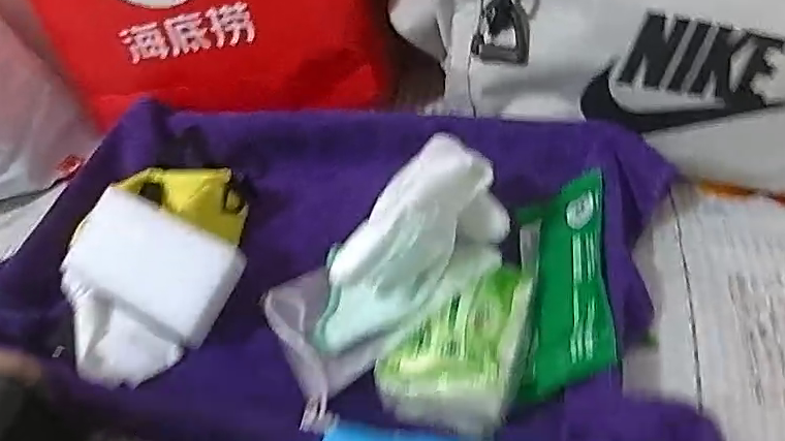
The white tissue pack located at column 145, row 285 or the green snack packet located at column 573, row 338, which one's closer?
Looks like the green snack packet.

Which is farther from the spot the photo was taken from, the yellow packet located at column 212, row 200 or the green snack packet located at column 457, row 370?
The yellow packet is further.

